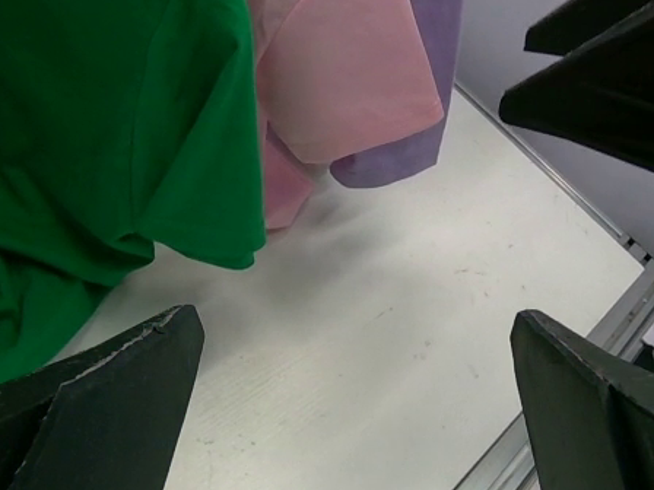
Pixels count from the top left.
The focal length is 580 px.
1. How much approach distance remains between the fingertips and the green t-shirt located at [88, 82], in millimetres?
190 millimetres.
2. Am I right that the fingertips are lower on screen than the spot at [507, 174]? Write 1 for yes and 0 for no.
1.
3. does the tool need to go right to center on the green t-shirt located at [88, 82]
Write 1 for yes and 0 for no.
0
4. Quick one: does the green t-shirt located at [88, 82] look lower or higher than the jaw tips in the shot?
Higher.
